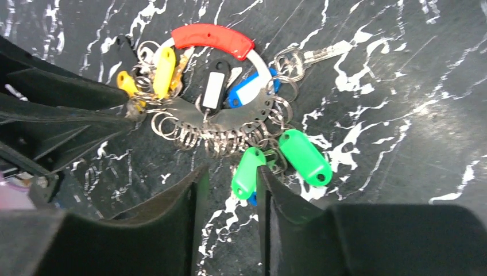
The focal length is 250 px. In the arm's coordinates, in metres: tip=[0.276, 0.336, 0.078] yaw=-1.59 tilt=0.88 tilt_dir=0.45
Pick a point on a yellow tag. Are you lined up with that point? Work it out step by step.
Yellow tag: at (165, 70)
Where the gripper would land, going straight down: (266, 155)
Gap right in the picture ≈ -0.094 m
Gap up in the picture ≈ 0.073 m
Picture right, in the arm's axes = (cos(yaw), sin(yaw)) = (cos(-1.59), sin(-1.59)) = (-0.019, -1.000)
Picture up, in the arm's axes = (-sin(yaw), cos(yaw)) = (1.000, -0.019)
Move = gap right × picture right + gap up × picture up = -0.094 × (-0.019, -1.000) + 0.073 × (1.000, -0.019) = (0.075, 0.093) m
Goal = tip + move = (0.276, 0.336) + (0.075, 0.093) = (0.351, 0.429) m
Length of the move = √(0.075² + 0.093²) = 0.119 m
Lined up (within 0.02 m)? 0.119 ≥ 0.02, so no
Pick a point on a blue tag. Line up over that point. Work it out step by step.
Blue tag: at (242, 94)
Where the gripper would land, going straight down: (266, 155)
Gap right in the picture ≈ -0.022 m
Gap up in the picture ≈ 0.049 m
Picture right, in the arm's axes = (cos(yaw), sin(yaw)) = (cos(-1.59), sin(-1.59)) = (-0.019, -1.000)
Picture up, in the arm's axes = (-sin(yaw), cos(yaw)) = (1.000, -0.019)
Move = gap right × picture right + gap up × picture up = -0.022 × (-0.019, -1.000) + 0.049 × (1.000, -0.019) = (0.049, 0.021) m
Goal = tip + move = (0.276, 0.336) + (0.049, 0.021) = (0.325, 0.357) m
Length of the move = √(0.049² + 0.021²) = 0.053 m
Lined up already (within 0.02 m)? 0.053 ≥ 0.02, so no
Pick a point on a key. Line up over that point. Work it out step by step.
Key: at (293, 60)
Where the gripper would land, going straight down: (266, 155)
Gap right in the picture ≈ 0.020 m
Gap up in the picture ≈ 0.072 m
Picture right, in the arm's axes = (cos(yaw), sin(yaw)) = (cos(-1.59), sin(-1.59)) = (-0.019, -1.000)
Picture up, in the arm's axes = (-sin(yaw), cos(yaw)) = (1.000, -0.019)
Move = gap right × picture right + gap up × picture up = 0.020 × (-0.019, -1.000) + 0.072 × (1.000, -0.019) = (0.072, -0.021) m
Goal = tip + move = (0.276, 0.336) + (0.072, -0.021) = (0.348, 0.315) m
Length of the move = √(0.072² + (-0.021)²) = 0.075 m
Lined up already (within 0.02 m)? 0.075 ≥ 0.02, so no
